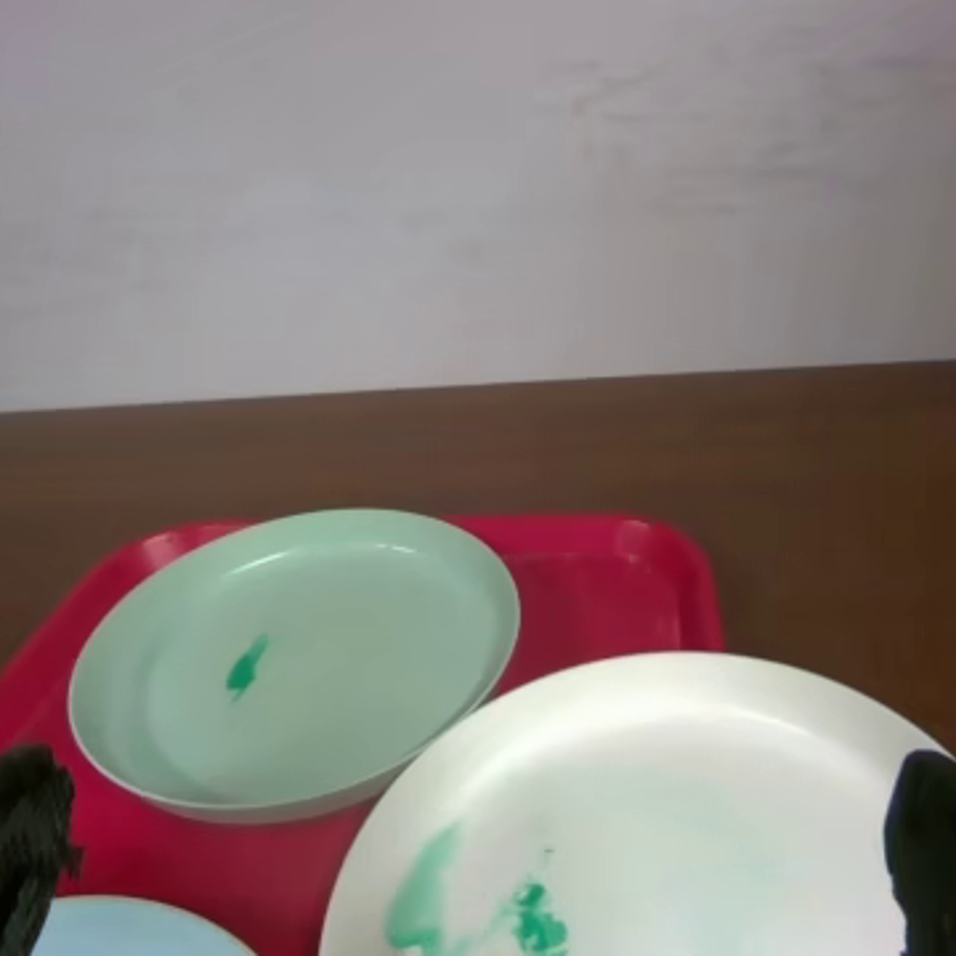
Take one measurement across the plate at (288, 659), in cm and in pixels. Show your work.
Physical size: about 18.6 cm
Edge pixels: (75, 739), (514, 593)
Size in pixels = sqrt((514 - 75)^2 + (739 - 593)^2) = 463 px
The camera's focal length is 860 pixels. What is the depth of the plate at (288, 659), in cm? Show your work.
Depth = focal length * physical size / size in pixels = 860 * 18.6 / 463 = 34.5 cm
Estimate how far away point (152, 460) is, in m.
0.583
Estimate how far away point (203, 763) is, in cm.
33.3
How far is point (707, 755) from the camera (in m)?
0.305
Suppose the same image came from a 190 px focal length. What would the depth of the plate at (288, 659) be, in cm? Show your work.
Depth = focal length * physical size / size in pixels = 190 * 18.6 / 463 = 7.6 cm
